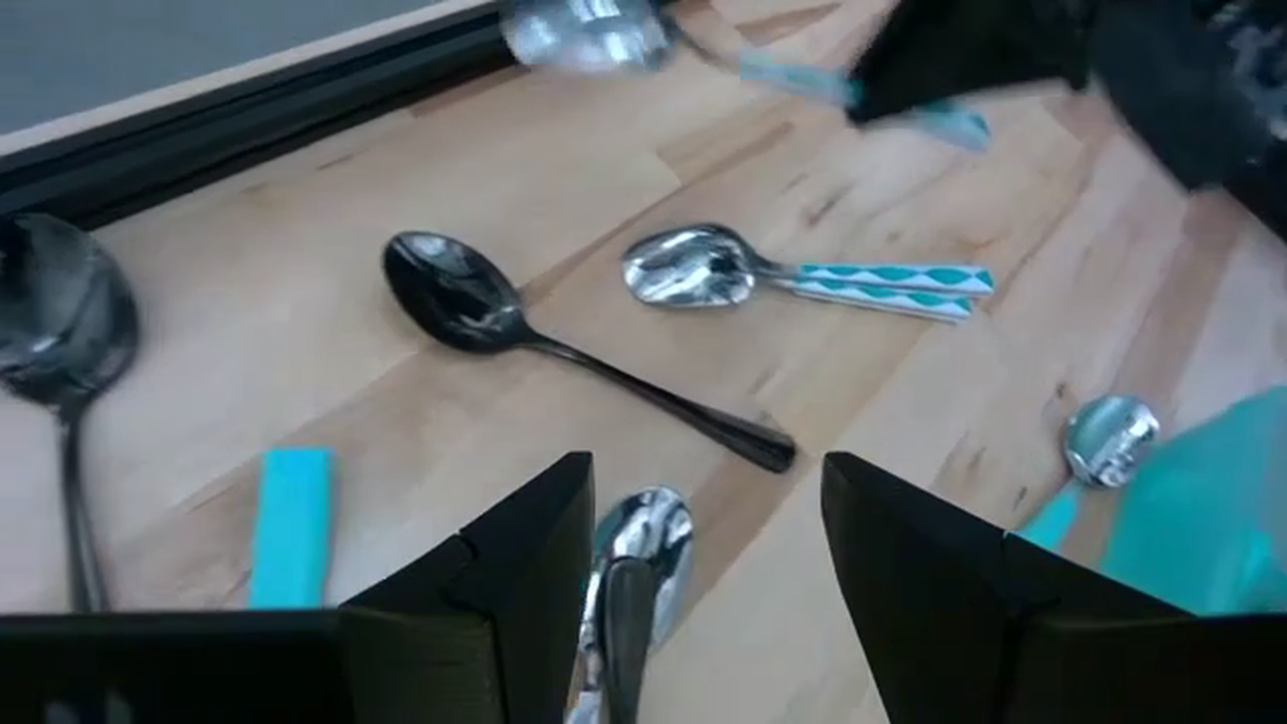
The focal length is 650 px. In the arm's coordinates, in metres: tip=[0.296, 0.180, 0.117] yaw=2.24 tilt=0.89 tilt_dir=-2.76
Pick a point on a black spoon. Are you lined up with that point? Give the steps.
Black spoon: pixel (473, 304)
Spot straight below the gripper: (558, 594)
Offset right in the image ≈ -0.041 m
Offset up in the image ≈ 0.092 m
Image right, in the arm's axes = (cos(yaw), sin(yaw)) = (cos(2.24), sin(2.24)) = (-0.620, 0.784)
Image up, in the arm's axes = (-sin(yaw), cos(yaw)) = (-0.784, -0.620)
Move = offset right * image right + offset up * image up = -0.041 * (-0.620, 0.784) + 0.092 * (-0.784, -0.620) = (-0.047, -0.089) m
New position = tip + move = (0.296, 0.180) + (-0.047, -0.089) = (0.249, 0.091) m
Length of the move = sqrt((-0.047)^2 + (-0.089)^2) = 0.101 m
Lined up (within 0.02 m)? 0.101 >= 0.02, so no
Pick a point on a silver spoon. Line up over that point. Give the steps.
Silver spoon: pixel (642, 544)
Spot straight below the gripper: (558, 594)
Offset right in the image ≈ 0.023 m
Offset up in the image ≈ 0.015 m
Image right, in the arm's axes = (cos(yaw), sin(yaw)) = (cos(2.24), sin(2.24)) = (-0.620, 0.784)
Image up, in the arm's axes = (-sin(yaw), cos(yaw)) = (-0.784, -0.620)
Move = offset right * image right + offset up * image up = 0.023 * (-0.620, 0.784) + 0.015 * (-0.784, -0.620) = (-0.026, 0.009) m
New position = tip + move = (0.296, 0.180) + (-0.026, 0.009) = (0.270, 0.189) m
Length of the move = sqrt((-0.026)^2 + 0.009^2) = 0.028 m
Lined up already (within 0.02 m)? 0.028 >= 0.02, so no
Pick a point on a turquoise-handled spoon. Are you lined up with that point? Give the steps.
Turquoise-handled spoon: pixel (807, 280)
Spot straight below the gripper: (558, 594)
Offset right in the image ≈ 0.104 m
Offset up in the image ≈ 0.143 m
Image right, in the arm's axes = (cos(yaw), sin(yaw)) = (cos(2.24), sin(2.24)) = (-0.620, 0.784)
Image up, in the arm's axes = (-sin(yaw), cos(yaw)) = (-0.784, -0.620)
Move = offset right * image right + offset up * image up = 0.104 * (-0.620, 0.784) + 0.143 * (-0.784, -0.620) = (-0.177, -0.007) m
New position = tip + move = (0.296, 0.180) + (-0.177, -0.007) = (0.119, 0.173) m
Length of the move = sqrt((-0.177)^2 + (-0.007)^2) = 0.177 m
Lined up (within 0.02 m)? 0.177 >= 0.02, so no
